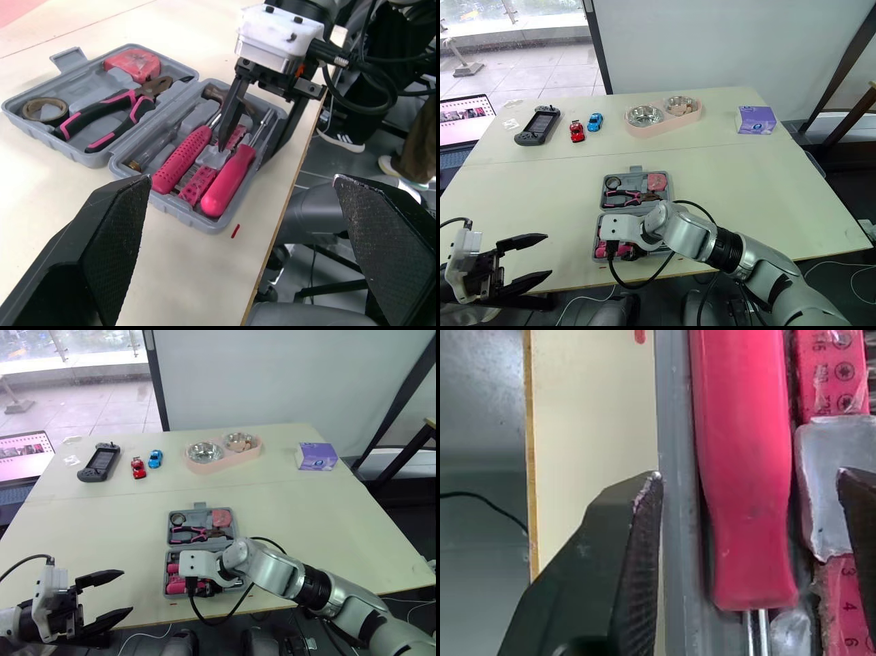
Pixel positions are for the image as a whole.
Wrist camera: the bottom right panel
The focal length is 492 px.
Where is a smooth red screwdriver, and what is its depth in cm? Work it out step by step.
Position in the image: (739, 395)
Edges: (701, 480), (790, 475)
Apparent size = √((790 - 701)² + (480 - 475)²) = 89 px
Actual size ≈ 2.0 cm
Distance from the camera = focal length × actual size / apparent size = 492 × 2.0 / 89 = 11.1 cm
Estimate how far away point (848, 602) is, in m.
0.111
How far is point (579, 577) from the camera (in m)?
0.062
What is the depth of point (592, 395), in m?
0.138
